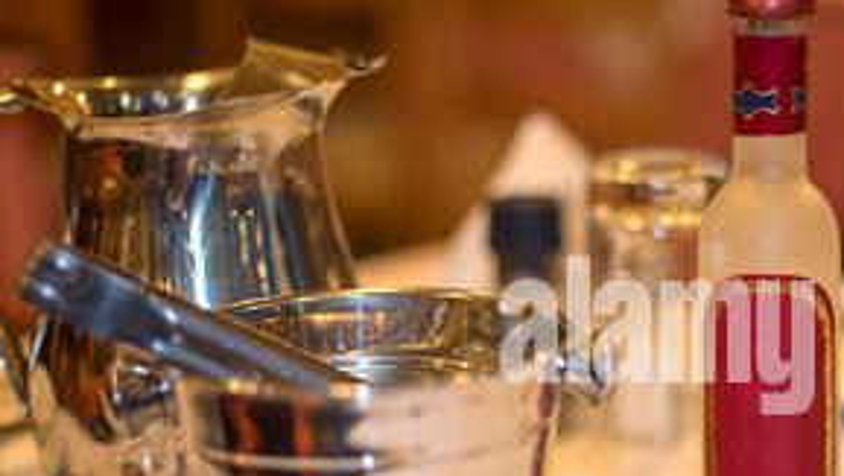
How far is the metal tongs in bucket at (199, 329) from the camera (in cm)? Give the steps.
Edges: (30, 260), (327, 390)
Physical size ≈ 11.4 cm
Size in pixels = √((327 - 30)² + (390 - 260)²) = 324 px
Focal length ≈ 1980 px
Depth = focal length × physical size / size in pixels = 1980 × 11.4 / 324 = 69.7 cm
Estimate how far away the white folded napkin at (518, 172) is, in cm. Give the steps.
Edges: (556, 116), (456, 286)
Physical size ≈ 13.0 cm
Size in pixels = √((556 - 456)² + (286 - 116)²) = 197 px
Depth = focal length × physical size / size in pixels = 1980 × 13.0 / 197 = 130.7 cm
